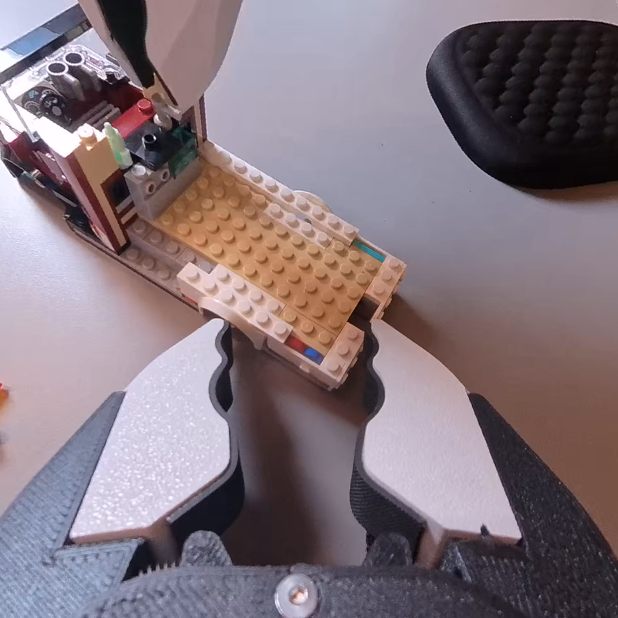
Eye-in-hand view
Quick check: how far is the point at [598, 211] from the point at [16, 486]?
A. 0.16 metres B. 0.22 metres C. 0.32 metres D. 0.47 metres
Answer:
C
Estimate how far from the lens the point at [477, 30] is.
A. 0.50 metres B. 0.26 metres C. 0.07 metres D. 0.13 metres
Answer:
B
Looking at this photo, what's the depth of the point at [93, 216]?
A. 0.04 metres B. 0.14 metres C. 0.06 metres D. 0.09 metres
Answer:
B
the depth at the point at [169, 84]?
A. 0.18 metres B. 0.08 metres C. 0.12 metres D. 0.05 metres
Answer:
C
Along the optical axis, what's the offset from the point at [346, 248] to the point at [598, 211]?
A. 0.03 metres B. 0.04 metres C. 0.12 metres D. 0.07 metres
Answer:
D
Estimate the distance that separates the point at [169, 84] and the point at [399, 86].
A. 0.06 metres B. 0.18 metres C. 0.12 metres D. 0.08 metres
Answer:
B
